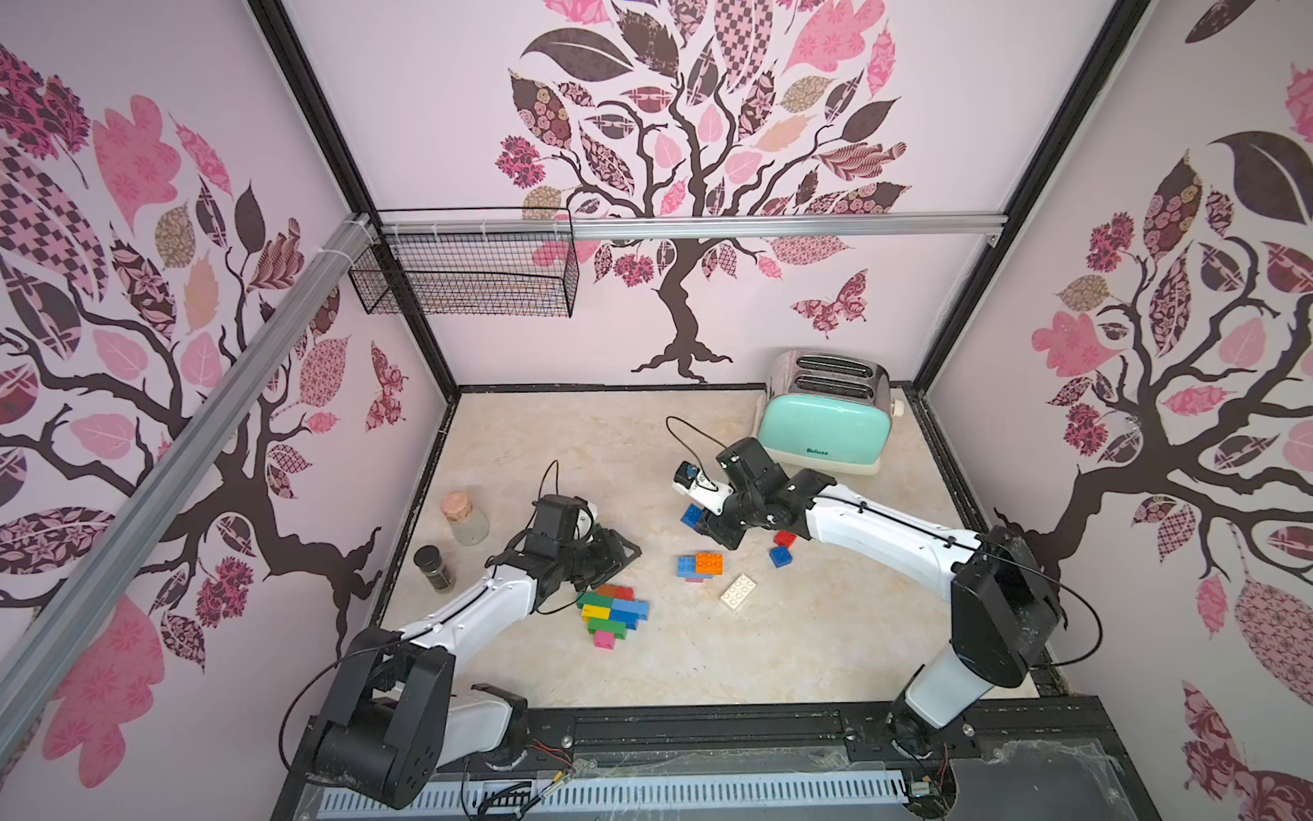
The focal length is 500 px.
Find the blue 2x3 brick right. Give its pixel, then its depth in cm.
(630, 620), 86.6 cm
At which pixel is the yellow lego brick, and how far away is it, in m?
(588, 612), 0.853 m
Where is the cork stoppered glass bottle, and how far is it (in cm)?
(468, 523), 91.7 cm
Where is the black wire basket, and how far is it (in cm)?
(415, 263), 96.7 cm
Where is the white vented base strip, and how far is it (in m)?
(560, 795), 0.708 m
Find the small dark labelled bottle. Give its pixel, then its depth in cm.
(427, 557), 83.8 cm
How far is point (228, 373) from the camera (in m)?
0.63
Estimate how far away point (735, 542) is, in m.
0.77
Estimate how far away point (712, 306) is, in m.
1.12
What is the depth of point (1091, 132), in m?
0.80
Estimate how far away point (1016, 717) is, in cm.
78.4
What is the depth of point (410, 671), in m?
0.43
